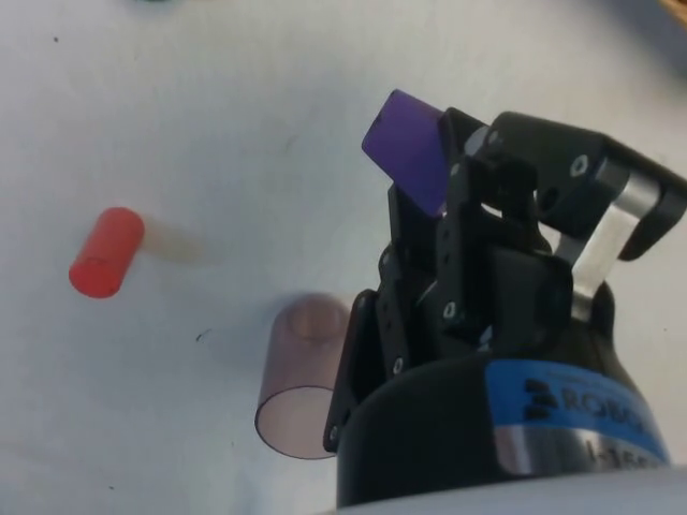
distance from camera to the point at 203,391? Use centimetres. about 52.1 cm
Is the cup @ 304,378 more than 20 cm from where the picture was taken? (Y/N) Y
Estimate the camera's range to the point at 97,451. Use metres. about 0.566 m
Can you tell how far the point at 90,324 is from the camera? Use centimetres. about 48.1 cm
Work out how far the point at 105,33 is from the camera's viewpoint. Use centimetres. about 35.5 cm
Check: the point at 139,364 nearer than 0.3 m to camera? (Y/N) N
